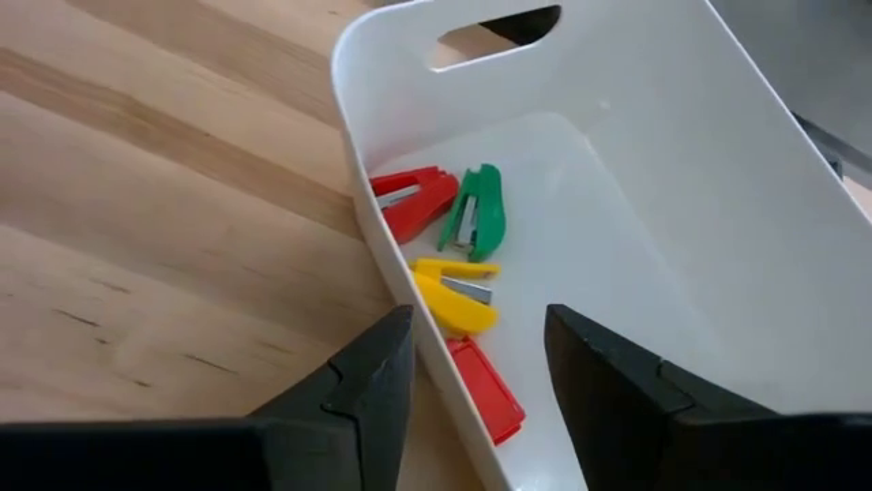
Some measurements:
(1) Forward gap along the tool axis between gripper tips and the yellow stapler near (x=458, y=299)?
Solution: I'd say 0.055 m.
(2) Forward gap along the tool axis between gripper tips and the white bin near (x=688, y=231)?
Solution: I'd say 0.092 m.
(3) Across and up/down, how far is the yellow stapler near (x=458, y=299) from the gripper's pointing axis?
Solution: It's 0.006 m left and 0.023 m down.
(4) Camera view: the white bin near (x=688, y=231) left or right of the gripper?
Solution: Right, as far as I can tell.
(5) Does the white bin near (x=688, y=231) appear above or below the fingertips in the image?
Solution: In the image, the white bin near (x=688, y=231) is above the fingertips.
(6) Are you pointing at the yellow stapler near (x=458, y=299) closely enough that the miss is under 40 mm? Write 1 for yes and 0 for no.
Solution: 1
